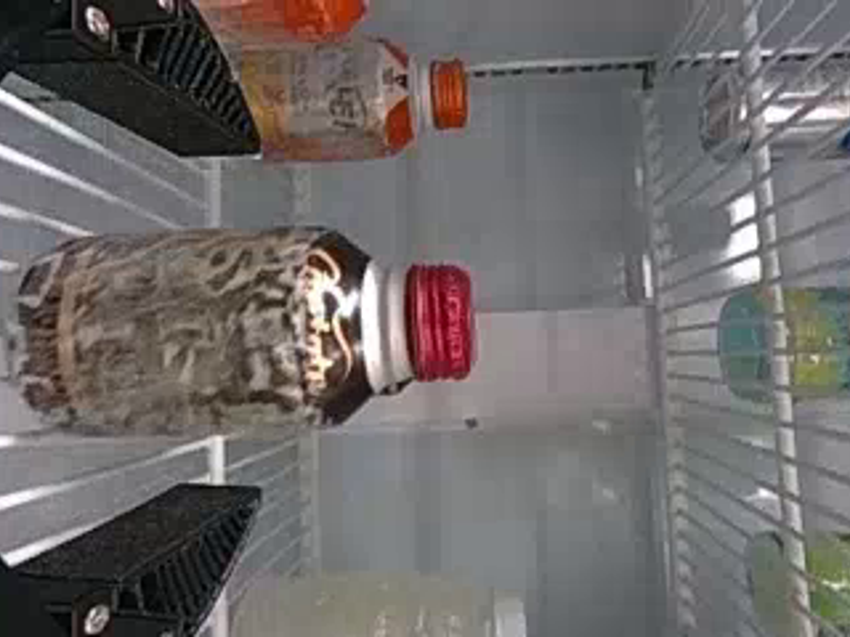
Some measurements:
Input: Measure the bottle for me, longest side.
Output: Around 132 millimeters
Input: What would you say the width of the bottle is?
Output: Around 60 millimeters
